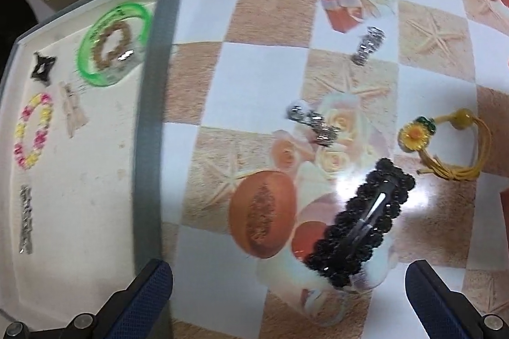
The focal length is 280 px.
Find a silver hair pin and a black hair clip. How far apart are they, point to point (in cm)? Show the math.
Silver hair pin: pixel (372, 39), depth ≈ 18.1 cm
Black hair clip: pixel (347, 244), depth ≈ 15.8 cm
Offset across the image ≈ 14.2 cm
Depth offset = 18.1 - 15.8 = 2.3 cm
Straight-line distance = sqrt(offset across the image^2 + depth offset^2) = sqrt(14.2^2 + 2.3^2) = 14.4 cm
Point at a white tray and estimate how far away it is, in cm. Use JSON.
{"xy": [95, 184], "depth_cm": 17.7}
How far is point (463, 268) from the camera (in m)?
0.16
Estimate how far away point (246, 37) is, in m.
0.19
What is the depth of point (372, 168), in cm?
17.1
